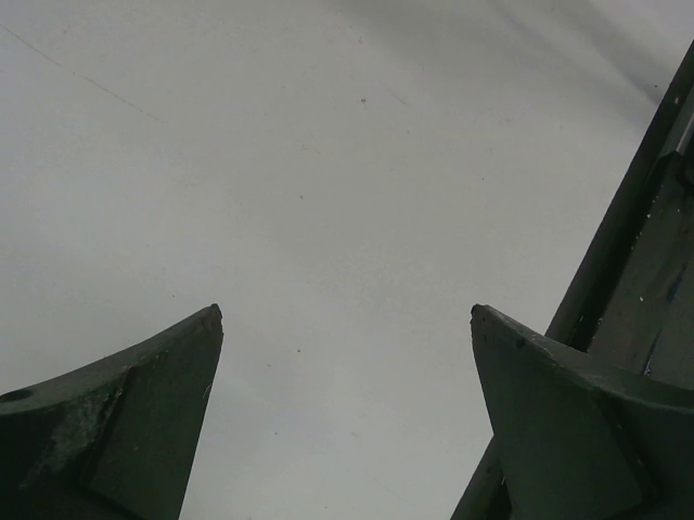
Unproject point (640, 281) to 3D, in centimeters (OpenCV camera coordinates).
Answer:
(28.1, 1.7, 40.7)

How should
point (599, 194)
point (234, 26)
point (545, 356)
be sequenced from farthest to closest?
point (599, 194) → point (234, 26) → point (545, 356)

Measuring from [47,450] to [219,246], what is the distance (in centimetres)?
24.4

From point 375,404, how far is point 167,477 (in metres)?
0.22

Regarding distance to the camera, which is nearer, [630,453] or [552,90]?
[630,453]

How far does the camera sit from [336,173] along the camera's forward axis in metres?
0.34

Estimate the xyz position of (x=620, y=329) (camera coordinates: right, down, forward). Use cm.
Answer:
(24.9, 6.1, 38.7)

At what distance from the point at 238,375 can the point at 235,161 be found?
0.506ft

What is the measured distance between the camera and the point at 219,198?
30.6cm

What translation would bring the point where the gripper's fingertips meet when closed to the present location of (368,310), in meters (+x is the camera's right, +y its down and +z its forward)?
(0.015, 0.018, 0.172)

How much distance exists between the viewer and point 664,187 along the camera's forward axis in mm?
444

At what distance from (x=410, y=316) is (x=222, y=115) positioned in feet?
0.69

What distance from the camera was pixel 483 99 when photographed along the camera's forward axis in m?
0.40

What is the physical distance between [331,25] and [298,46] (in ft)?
0.13

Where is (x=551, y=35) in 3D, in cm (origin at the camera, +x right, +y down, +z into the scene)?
(21.2, -24.1, 44.3)

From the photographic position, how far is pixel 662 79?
48.1 centimetres

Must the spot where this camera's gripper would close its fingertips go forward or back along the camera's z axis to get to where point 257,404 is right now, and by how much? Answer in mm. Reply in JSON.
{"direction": "forward", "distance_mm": 135}

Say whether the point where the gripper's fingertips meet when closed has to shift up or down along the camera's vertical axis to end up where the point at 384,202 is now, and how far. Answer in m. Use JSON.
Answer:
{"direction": "up", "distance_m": 0.067}

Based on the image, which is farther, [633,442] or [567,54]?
[567,54]

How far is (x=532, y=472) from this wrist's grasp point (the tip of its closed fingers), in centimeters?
7.4

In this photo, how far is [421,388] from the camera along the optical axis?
32.2 cm

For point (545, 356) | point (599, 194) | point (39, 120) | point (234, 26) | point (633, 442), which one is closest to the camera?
point (633, 442)

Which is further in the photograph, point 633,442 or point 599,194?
point 599,194

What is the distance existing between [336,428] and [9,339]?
21.1 cm

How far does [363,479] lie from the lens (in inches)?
11.63

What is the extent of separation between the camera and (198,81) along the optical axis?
319mm

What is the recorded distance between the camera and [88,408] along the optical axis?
0.236 ft
